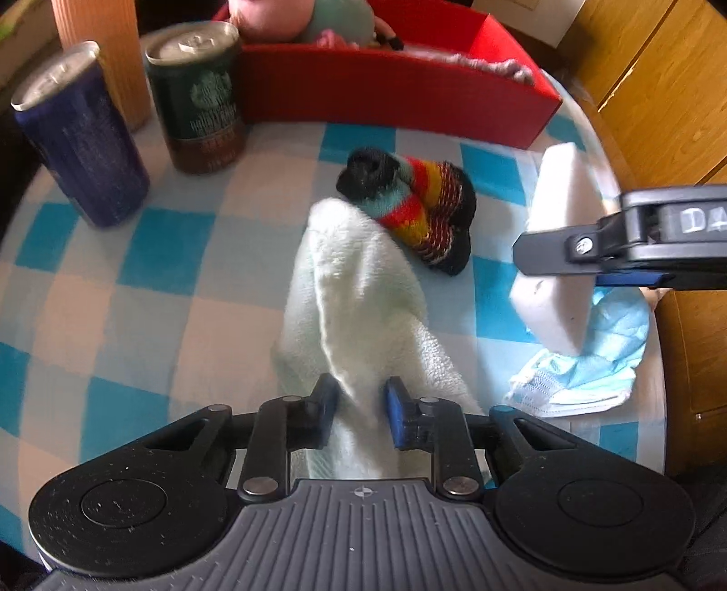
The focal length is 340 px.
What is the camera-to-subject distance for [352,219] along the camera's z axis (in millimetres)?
140

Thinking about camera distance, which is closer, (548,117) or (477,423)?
(477,423)

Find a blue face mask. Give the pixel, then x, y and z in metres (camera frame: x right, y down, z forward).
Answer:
[586, 368], at (0.132, 0.036, 0.167)

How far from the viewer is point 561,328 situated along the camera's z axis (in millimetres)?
136

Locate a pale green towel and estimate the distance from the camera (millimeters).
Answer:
(359,300), 141 millimeters

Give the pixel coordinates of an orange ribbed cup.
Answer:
(105, 50)

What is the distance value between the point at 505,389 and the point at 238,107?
23.7 cm

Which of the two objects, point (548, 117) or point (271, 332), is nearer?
point (271, 332)

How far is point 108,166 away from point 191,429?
0.153 meters

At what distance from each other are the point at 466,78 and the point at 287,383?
231mm

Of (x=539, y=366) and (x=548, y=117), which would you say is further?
(x=548, y=117)

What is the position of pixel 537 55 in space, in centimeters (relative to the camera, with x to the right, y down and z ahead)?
(65.1, -94.2, 88.2)

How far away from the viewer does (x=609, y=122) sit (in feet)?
2.092

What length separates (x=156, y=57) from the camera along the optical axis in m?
0.117

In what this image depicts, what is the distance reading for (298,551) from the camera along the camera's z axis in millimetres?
44

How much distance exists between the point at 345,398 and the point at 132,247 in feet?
0.523

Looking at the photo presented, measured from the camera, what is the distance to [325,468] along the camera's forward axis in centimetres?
13.4

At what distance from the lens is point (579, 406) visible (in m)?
0.171

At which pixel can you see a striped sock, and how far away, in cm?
(414,205), 17.7 cm

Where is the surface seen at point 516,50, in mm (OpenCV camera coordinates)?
(152, -256, 239)

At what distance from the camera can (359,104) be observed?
0.720 feet
